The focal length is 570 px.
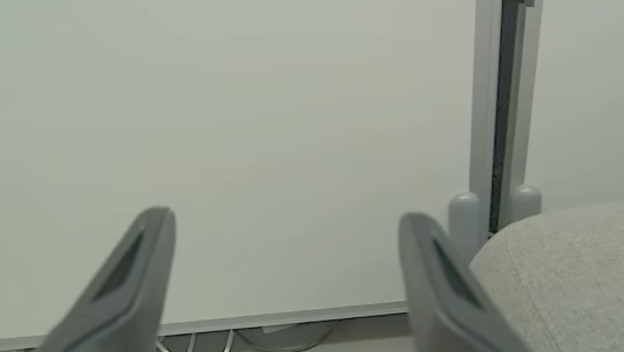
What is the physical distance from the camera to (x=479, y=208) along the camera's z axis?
749 millimetres

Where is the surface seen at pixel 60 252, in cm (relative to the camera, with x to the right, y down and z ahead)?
(-33.6, 10.2, 74.2)

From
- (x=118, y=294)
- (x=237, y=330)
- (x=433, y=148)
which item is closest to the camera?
(x=118, y=294)

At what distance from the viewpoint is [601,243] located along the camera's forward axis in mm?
409

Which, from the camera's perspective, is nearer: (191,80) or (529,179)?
(191,80)

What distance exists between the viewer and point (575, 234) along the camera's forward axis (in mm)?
431

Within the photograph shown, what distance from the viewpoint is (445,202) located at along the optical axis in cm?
74.8

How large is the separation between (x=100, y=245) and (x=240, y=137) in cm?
24.2

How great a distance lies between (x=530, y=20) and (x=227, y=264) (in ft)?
1.579

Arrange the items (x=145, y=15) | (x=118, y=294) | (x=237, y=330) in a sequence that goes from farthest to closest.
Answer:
(x=237, y=330) → (x=145, y=15) → (x=118, y=294)

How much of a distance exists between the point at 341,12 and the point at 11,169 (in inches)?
17.56

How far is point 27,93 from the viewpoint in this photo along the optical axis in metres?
0.657

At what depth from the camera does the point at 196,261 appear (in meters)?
0.760

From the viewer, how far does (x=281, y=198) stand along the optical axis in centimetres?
73.1

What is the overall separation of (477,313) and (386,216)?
674mm

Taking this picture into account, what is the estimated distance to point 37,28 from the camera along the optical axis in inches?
24.77

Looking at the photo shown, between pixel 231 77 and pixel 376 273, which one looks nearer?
pixel 231 77

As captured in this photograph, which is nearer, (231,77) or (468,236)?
(231,77)

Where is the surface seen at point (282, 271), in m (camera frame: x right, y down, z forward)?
(-0.042, 0.131, 0.775)

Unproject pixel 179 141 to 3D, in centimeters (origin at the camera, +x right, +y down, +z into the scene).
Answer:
(-16.3, -4.2, 69.1)

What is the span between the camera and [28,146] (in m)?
0.682

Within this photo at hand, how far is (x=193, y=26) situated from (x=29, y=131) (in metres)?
0.240

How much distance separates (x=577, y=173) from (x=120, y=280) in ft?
2.487
